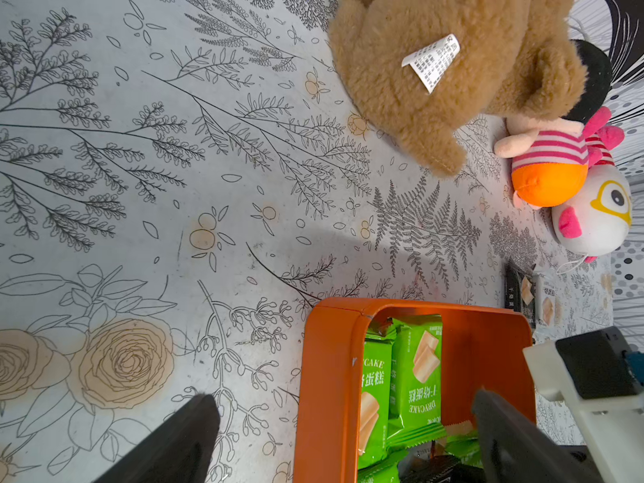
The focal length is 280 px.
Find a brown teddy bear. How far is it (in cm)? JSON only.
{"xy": [481, 84], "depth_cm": 17.2}
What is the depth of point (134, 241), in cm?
13.9
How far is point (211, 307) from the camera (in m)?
0.16
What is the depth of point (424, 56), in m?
0.16
